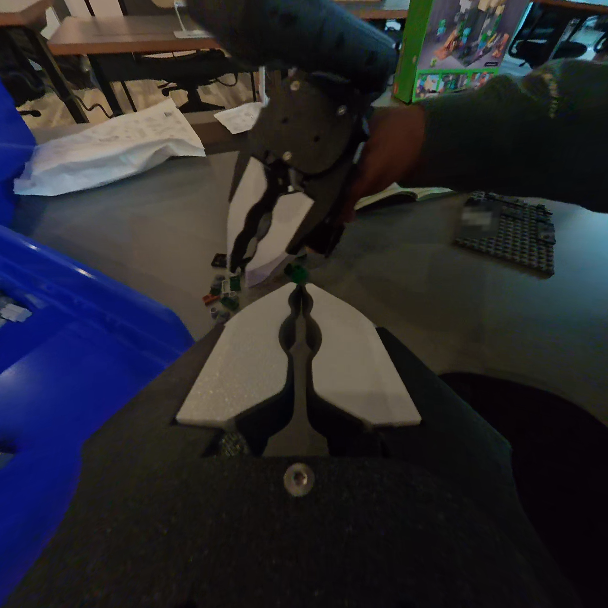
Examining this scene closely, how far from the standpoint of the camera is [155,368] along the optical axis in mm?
185

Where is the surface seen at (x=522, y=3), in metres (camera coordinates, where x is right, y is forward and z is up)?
(0.404, 0.472, 0.556)

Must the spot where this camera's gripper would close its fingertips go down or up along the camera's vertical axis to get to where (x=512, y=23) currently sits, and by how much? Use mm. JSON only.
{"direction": "up", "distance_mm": 529}

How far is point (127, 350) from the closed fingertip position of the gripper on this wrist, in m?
0.15

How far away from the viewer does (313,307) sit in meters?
0.10

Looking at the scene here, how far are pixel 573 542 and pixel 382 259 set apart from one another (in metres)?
0.22

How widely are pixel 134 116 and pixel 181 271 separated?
0.36 metres

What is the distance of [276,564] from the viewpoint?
0.129 feet

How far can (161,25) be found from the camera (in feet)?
4.38

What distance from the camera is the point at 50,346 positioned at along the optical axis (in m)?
0.20

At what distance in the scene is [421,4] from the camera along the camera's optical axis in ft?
1.55

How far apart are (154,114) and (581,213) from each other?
2.084 ft

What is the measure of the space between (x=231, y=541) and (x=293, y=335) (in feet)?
0.23

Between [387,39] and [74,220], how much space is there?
0.35m

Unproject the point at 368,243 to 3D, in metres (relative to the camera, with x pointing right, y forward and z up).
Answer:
(0.071, 0.281, 0.067)

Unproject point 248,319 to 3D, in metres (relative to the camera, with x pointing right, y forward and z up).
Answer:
(-0.021, 0.098, -0.006)

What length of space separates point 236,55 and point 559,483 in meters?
0.26

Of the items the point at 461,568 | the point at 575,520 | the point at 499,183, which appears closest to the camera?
the point at 461,568

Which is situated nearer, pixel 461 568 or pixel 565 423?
pixel 461 568

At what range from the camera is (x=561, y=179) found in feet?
0.61

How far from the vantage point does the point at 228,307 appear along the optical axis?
8.73 inches

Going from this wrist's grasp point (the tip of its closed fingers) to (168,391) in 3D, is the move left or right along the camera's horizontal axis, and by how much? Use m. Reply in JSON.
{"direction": "left", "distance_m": 0.036}

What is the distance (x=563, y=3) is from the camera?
6.530ft

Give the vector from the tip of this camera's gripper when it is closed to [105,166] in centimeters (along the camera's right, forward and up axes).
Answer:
(-24.6, 17.4, 16.2)

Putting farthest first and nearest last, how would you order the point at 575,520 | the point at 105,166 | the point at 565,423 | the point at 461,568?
the point at 105,166 → the point at 565,423 → the point at 575,520 → the point at 461,568

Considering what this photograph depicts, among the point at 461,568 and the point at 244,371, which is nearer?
the point at 461,568

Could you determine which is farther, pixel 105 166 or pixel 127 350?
pixel 105 166
